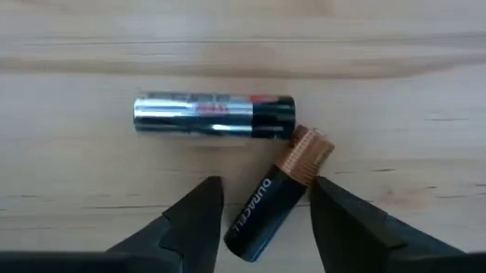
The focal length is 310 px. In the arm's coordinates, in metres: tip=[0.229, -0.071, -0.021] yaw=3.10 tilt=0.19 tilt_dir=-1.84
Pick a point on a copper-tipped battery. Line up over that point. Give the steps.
Copper-tipped battery: pixel (287, 180)
Going straight down, the gripper lands at: (263, 193)
Error right in the picture ≈ 0.005 m
Error up in the picture ≈ 0.010 m
Picture right, in the arm's axes = (cos(yaw), sin(yaw)) = (cos(3.10), sin(3.10)) = (-0.999, 0.042)
Picture up, in the arm's axes = (-sin(yaw), cos(yaw)) = (-0.042, -0.999)
Move = error right × picture right + error up × picture up = 0.005 × (-0.999, 0.042) + 0.010 × (-0.042, -0.999) = (-0.005, -0.010) m
Goal = tip + move = (0.229, -0.071) + (-0.005, -0.010) = (0.224, -0.081) m
Length of the move = √((-0.005)² + (-0.010)²) = 0.011 m
Lined up already (within 0.02 m)? 0.011 < 0.02, so yes
